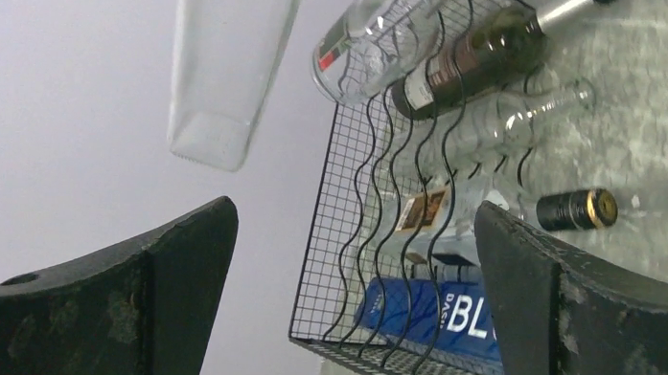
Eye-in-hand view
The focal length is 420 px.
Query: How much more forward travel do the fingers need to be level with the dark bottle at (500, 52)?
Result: 26.6 cm
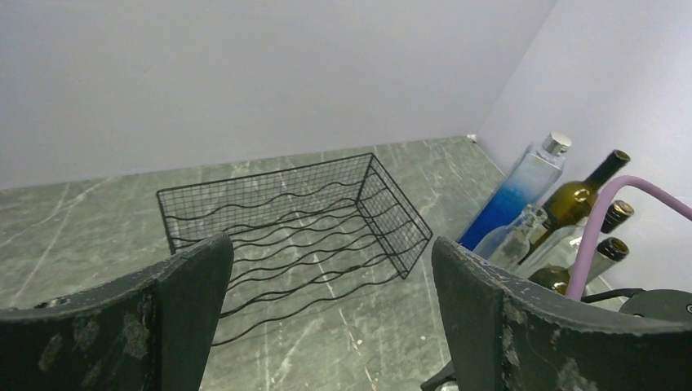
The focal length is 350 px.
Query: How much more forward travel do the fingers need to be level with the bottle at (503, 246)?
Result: 19.3 cm
